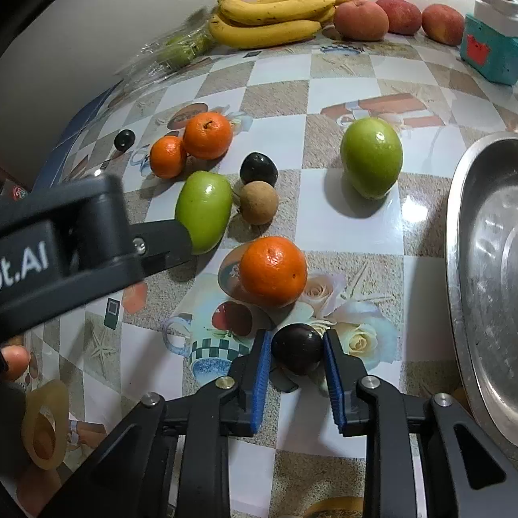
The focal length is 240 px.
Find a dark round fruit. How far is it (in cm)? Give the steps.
Pixel: (298, 346)
Edges: (277, 332), (319, 361)
Apparent span = √((319 - 277)² + (361 - 332)²) = 51 px
True span ≈ 2.6 cm
Depth = focal length × true span / apparent span = 240 × 2.6 / 51 = 12.2 cm
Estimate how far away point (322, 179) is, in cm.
15.6
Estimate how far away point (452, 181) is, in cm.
10.6
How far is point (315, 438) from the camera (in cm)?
11.8
